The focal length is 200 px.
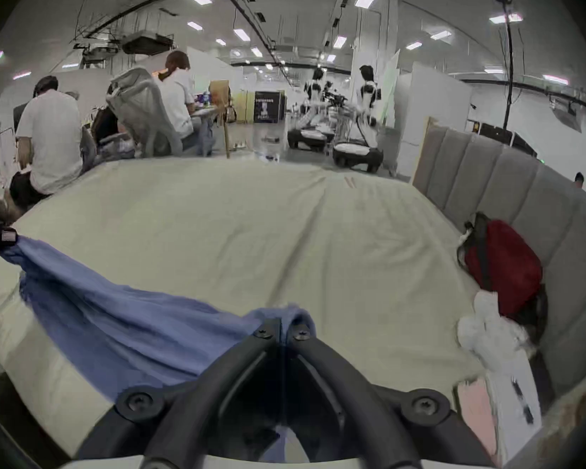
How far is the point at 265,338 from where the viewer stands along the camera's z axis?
8.7 cm

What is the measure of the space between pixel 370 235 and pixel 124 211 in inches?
27.61

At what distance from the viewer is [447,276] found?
37.4 centimetres

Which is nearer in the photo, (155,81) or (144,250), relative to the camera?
(144,250)

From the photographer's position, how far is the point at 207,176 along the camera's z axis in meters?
0.715

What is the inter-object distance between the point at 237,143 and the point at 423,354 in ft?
12.001

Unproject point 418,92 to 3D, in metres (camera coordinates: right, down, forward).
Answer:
(1.700, -1.894, 1.914)

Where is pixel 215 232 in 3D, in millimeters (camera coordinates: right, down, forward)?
(-174, -4, 430)

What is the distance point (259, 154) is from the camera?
2.878m

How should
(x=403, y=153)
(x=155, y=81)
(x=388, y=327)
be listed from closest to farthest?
(x=388, y=327) → (x=155, y=81) → (x=403, y=153)

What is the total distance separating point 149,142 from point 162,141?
86mm

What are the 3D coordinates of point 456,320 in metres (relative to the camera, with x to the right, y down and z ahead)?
(0.311, 0.162, 0.278)

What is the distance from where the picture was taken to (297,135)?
322.7 centimetres

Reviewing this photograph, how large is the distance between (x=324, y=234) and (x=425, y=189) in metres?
0.666

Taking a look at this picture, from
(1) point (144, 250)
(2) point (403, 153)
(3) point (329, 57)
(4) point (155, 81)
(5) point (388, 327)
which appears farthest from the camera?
(3) point (329, 57)

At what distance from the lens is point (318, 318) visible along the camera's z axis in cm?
28.4

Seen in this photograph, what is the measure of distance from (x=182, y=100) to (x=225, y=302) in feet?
4.472

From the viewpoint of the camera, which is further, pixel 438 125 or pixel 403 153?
pixel 403 153

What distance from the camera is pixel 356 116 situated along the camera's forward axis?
7.800ft

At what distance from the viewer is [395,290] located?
33.8 cm

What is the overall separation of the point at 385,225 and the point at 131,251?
63.6 cm

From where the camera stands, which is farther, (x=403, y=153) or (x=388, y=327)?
(x=403, y=153)

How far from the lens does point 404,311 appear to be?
11.76 inches
